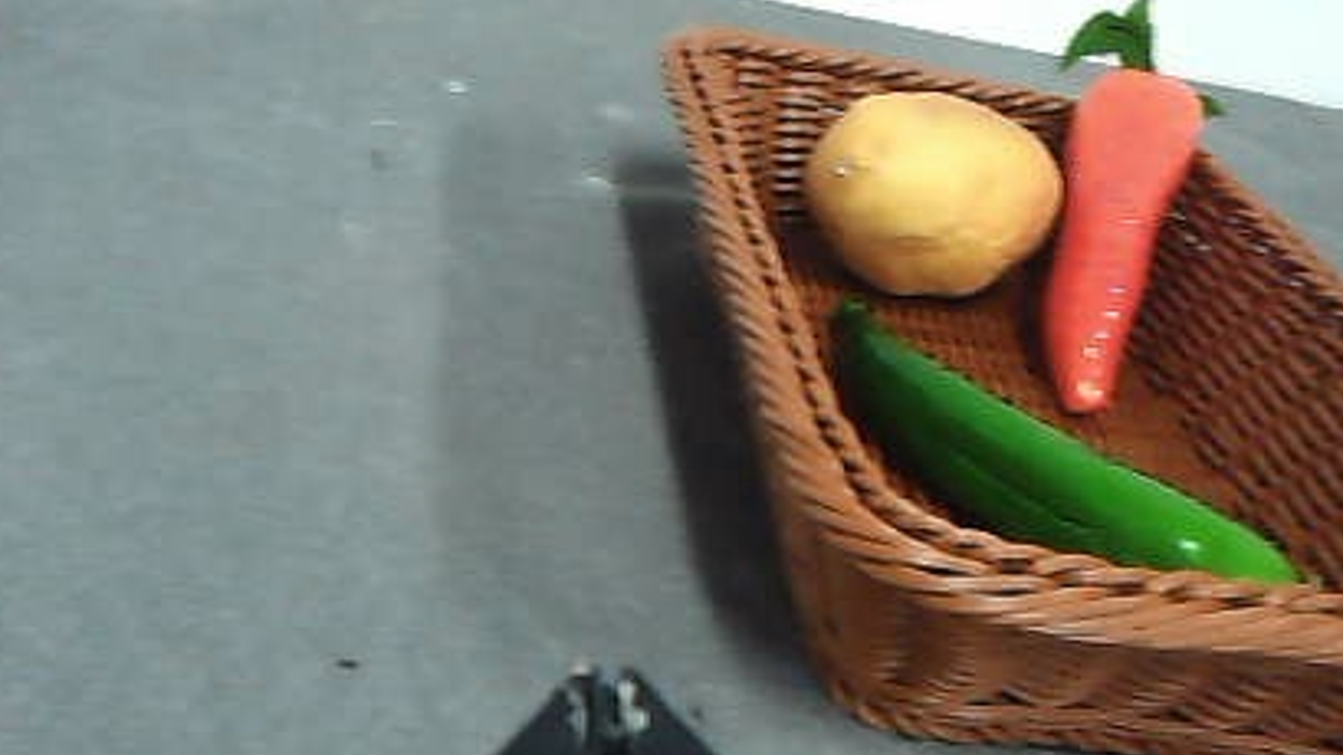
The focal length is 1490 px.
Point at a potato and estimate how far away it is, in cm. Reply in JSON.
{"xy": [934, 188], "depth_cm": 44.3}
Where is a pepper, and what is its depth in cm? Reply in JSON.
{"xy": [1058, 477], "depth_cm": 35.1}
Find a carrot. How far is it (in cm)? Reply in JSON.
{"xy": [1114, 221], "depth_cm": 46.5}
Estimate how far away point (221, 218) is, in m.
0.44
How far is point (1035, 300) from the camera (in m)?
0.50
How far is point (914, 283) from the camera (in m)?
0.47
